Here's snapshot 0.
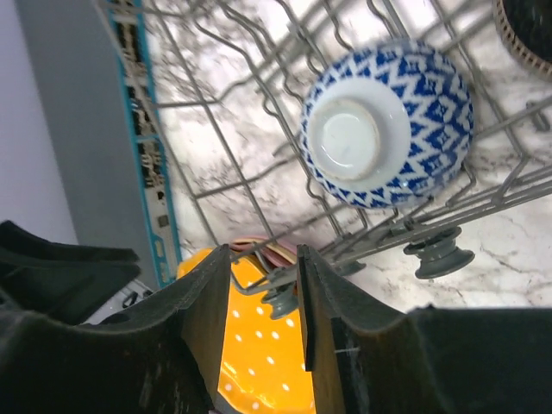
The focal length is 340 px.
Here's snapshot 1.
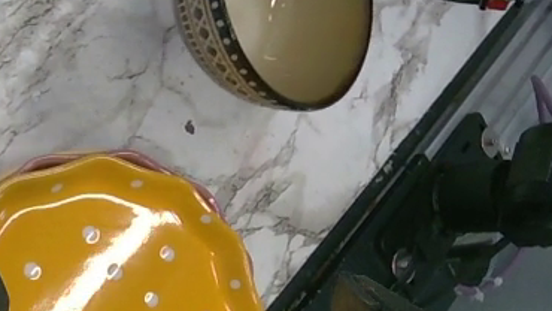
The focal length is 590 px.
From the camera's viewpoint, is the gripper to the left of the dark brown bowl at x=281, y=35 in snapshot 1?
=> Yes
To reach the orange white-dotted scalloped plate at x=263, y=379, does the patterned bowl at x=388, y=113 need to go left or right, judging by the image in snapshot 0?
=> left
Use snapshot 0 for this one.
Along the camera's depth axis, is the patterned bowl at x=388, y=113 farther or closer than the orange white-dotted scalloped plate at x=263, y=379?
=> closer
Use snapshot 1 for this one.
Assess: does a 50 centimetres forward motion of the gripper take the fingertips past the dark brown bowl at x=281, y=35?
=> Yes
